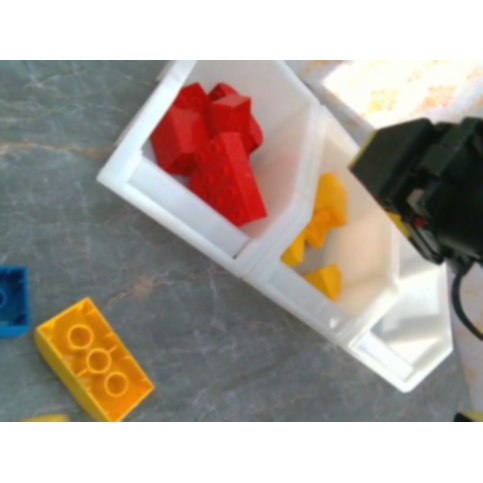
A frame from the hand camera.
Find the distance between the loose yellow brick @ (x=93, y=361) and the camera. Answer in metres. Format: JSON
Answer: {"answer_m": 0.205}
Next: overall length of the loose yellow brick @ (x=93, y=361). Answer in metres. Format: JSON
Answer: {"answer_m": 0.064}
